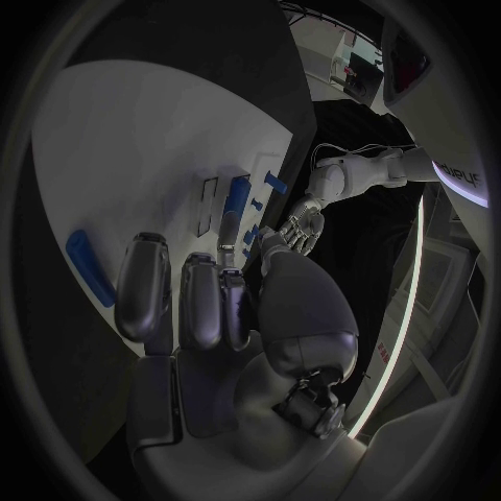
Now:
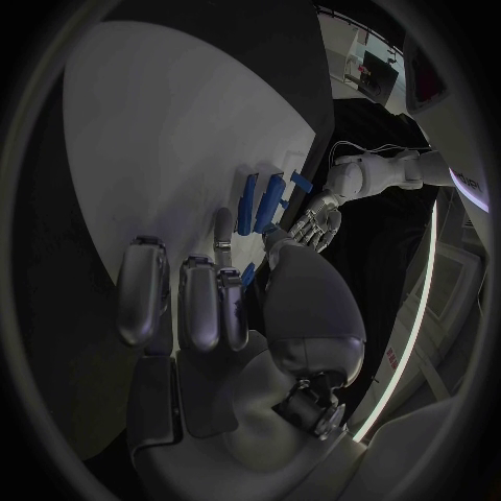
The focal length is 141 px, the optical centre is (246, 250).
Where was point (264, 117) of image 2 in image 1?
[222, 122]
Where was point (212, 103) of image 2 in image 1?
[154, 119]
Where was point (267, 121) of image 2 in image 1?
[226, 126]
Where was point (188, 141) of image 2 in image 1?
[132, 161]
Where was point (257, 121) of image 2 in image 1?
[212, 128]
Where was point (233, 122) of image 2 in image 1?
[182, 133]
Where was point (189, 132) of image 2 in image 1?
[132, 152]
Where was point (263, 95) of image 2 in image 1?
[218, 100]
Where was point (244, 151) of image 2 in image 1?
[200, 160]
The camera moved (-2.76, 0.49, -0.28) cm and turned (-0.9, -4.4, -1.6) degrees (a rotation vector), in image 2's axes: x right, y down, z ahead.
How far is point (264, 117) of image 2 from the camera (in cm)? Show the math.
In image 1: (222, 122)
Lens distortion: too large to triangulate
Estimated depth ~ 10.8 cm
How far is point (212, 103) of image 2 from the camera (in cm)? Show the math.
In image 1: (154, 119)
Lens distortion: too large to triangulate
Estimated depth ~ 6.4 cm
